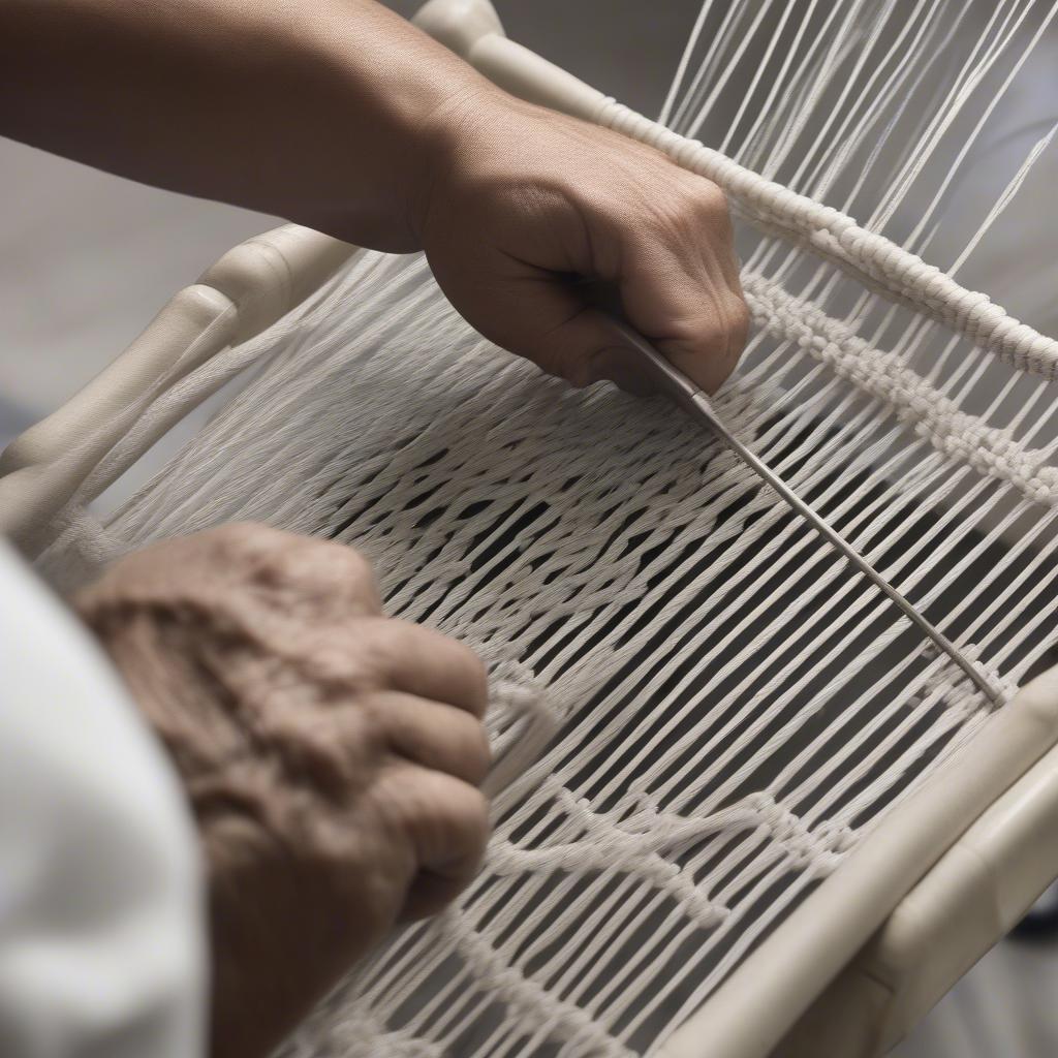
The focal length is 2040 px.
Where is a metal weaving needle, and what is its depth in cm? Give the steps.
Location: (702, 408)
Opposite edges: (613, 325), (1000, 697)
Size in the image = sqrt((1000 - 613)^2 + (697 - 325)^2) = 537 px
True size: about 15.0 cm
Distance from the camera = focal length * true size / size in the image = 2040 * 15.0 / 537 = 57.0 cm
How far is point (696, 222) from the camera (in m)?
0.573
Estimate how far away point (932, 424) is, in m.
0.576
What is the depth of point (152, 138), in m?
0.596
